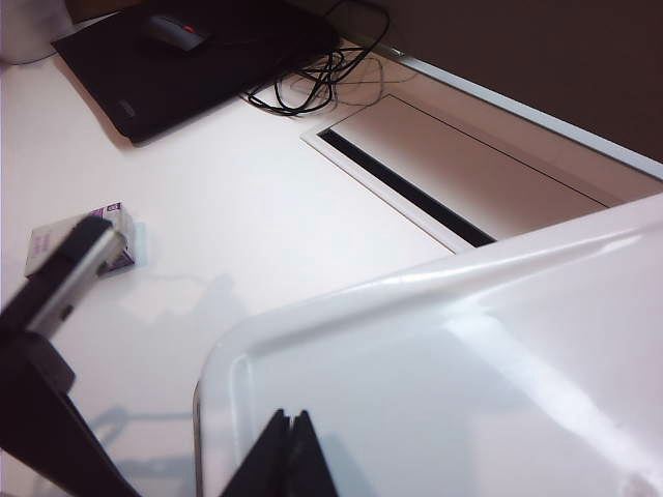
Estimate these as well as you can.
Input: Quick one: depth of point column 314, row 252? Answer in centimetres. Answer in a sentence.
Output: From the lens, point column 314, row 252 is about 35.7 centimeters away.
Input: Report the depth value at point column 8, row 16. Answer in centimetres. Answer in a sentence.
Output: Measured from the camera, point column 8, row 16 is 65.3 centimeters away.
Input: How far does the camera sit from point column 127, row 293? Answer in centimetres. Answer in a sentence.
Output: Point column 127, row 293 has a depth from the camera of 35.6 centimeters.
